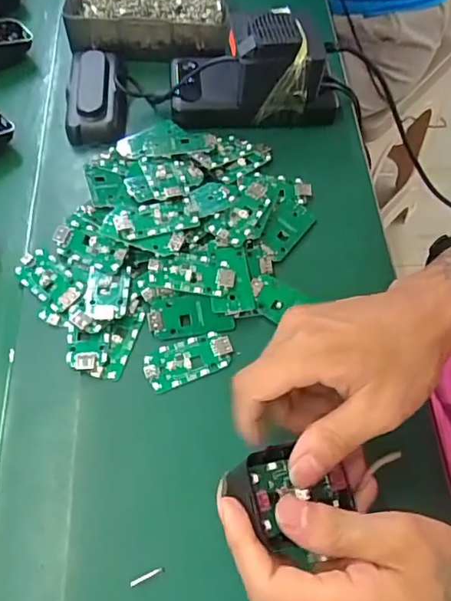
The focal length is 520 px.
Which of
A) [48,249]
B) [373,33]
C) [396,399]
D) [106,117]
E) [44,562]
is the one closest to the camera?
[396,399]

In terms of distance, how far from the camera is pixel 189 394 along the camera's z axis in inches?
14.44

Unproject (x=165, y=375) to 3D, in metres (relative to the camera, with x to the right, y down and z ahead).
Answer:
(-0.043, 0.054, 0.369)

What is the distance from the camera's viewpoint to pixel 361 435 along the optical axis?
26.2 centimetres

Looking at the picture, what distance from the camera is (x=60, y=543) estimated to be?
31.8 cm

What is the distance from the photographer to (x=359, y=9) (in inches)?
27.61

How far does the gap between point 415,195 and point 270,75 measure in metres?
0.900

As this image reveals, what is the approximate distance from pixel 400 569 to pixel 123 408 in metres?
0.199

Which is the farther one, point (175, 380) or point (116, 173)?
point (116, 173)

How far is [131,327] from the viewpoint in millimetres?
384

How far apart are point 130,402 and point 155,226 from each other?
0.134 m

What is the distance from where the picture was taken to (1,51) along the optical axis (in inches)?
20.23

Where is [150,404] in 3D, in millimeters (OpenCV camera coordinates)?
(-53, 73, 360)

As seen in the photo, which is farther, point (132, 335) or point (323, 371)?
point (132, 335)

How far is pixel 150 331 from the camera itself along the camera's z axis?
1.255 feet

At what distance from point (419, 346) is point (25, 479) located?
253 millimetres

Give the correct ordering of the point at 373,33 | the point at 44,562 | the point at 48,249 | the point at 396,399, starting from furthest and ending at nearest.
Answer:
the point at 373,33
the point at 48,249
the point at 44,562
the point at 396,399

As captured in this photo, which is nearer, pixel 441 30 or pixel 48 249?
pixel 48 249

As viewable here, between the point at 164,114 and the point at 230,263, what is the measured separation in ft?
0.639

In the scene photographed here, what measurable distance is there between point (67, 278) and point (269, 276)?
0.156 metres

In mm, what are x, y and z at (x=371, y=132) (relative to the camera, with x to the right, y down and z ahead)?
(242, -279, 859)

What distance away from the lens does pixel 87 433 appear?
1.134 feet

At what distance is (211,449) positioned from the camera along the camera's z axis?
365 millimetres
